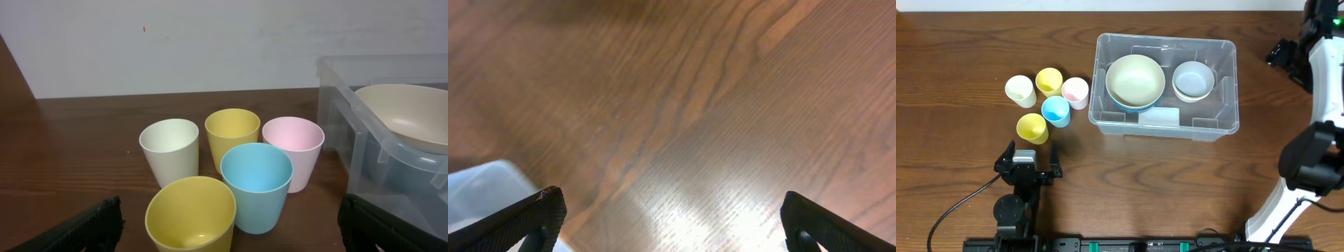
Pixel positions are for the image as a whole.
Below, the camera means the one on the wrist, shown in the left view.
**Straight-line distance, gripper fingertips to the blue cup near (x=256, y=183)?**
20.3 cm.

